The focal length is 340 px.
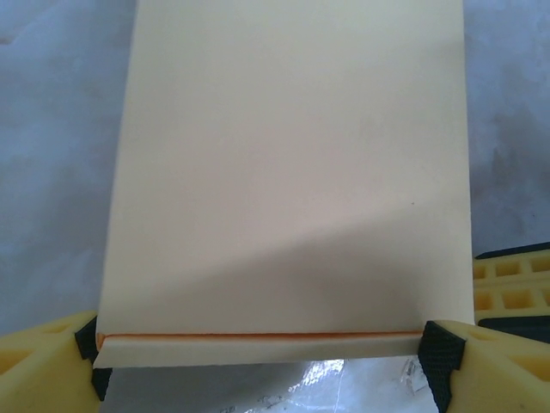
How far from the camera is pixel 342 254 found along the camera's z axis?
0.091m

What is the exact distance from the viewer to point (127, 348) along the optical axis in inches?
2.99

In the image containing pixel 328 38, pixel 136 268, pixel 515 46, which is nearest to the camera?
pixel 136 268

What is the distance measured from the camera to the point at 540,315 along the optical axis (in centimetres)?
9.8

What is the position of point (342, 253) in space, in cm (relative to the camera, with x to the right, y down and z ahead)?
(2.0, 1.2, 9.1)

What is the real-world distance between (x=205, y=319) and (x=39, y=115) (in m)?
0.087

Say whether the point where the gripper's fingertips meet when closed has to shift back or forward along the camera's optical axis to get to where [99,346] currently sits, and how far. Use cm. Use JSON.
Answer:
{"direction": "back", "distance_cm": 1.8}

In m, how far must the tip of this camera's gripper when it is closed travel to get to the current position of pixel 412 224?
0.051

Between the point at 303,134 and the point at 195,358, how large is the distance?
0.206ft

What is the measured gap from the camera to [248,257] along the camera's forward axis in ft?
0.277

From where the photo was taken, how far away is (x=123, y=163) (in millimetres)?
81

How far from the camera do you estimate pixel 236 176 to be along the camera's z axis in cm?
8.7

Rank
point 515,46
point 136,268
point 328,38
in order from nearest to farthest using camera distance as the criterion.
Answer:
point 136,268
point 328,38
point 515,46

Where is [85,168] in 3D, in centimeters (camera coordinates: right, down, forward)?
(-6.0, -1.4, 11.0)

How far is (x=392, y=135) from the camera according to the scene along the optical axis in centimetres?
10.0

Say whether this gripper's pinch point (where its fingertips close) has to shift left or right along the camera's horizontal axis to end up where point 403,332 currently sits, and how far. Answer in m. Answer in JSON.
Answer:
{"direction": "right", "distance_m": 0.036}

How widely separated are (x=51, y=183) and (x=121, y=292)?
0.054 m

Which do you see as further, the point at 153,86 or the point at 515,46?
the point at 515,46

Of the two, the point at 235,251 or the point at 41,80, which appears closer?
the point at 235,251

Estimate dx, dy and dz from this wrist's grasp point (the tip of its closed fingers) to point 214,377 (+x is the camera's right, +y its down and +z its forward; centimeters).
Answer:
(-1.9, 2.3, 2.1)

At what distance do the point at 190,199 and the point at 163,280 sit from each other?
0.067 ft

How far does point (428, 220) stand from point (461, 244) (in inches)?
0.53

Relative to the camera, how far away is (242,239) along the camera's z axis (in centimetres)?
8.5

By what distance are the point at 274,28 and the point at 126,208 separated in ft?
0.211

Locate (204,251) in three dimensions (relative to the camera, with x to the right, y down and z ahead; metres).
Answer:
(-0.016, 0.010, 0.082)

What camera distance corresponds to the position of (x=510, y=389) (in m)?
0.062

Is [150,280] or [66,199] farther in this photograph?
[66,199]
